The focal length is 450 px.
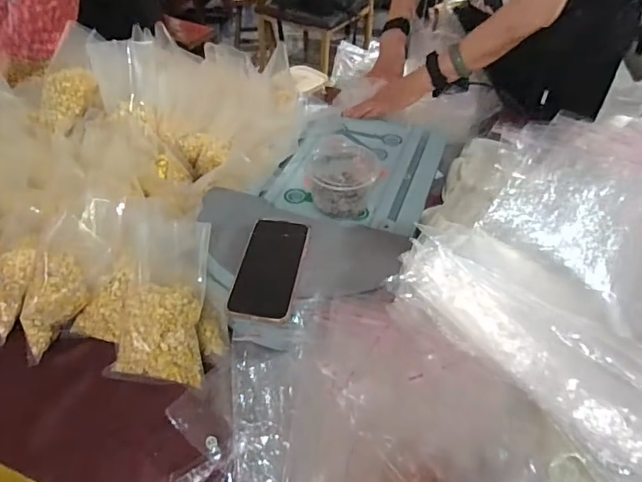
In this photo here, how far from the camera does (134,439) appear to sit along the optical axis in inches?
21.84

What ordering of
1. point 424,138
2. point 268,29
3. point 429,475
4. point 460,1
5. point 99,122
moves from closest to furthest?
point 429,475, point 99,122, point 424,138, point 460,1, point 268,29

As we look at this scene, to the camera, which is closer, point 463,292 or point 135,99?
point 463,292

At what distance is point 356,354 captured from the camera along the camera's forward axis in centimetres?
50.9

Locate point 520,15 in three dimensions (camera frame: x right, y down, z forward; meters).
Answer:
(0.317, -0.362, 0.750)

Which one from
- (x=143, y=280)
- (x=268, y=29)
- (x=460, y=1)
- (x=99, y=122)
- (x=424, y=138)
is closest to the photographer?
(x=143, y=280)

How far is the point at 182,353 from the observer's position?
56.4cm

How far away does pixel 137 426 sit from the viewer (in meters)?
0.563

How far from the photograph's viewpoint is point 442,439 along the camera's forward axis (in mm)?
426

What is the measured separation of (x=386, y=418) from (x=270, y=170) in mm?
467

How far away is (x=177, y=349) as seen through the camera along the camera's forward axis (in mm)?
561

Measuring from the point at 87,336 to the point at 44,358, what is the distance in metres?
0.061

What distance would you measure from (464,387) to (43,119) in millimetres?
826

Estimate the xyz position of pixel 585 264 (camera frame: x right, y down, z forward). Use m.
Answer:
(0.303, 0.027, 0.548)

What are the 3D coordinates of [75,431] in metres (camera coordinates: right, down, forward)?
(-0.319, 0.248, 0.552)

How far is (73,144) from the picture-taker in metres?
0.691

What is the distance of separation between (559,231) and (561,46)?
1.710ft

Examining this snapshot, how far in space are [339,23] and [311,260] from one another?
1627 mm

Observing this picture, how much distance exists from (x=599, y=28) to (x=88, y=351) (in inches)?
40.61

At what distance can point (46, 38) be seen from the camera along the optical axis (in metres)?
0.883

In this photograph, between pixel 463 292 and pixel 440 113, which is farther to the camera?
pixel 440 113

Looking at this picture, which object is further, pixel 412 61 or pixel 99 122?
pixel 412 61

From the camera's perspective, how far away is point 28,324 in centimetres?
59.0
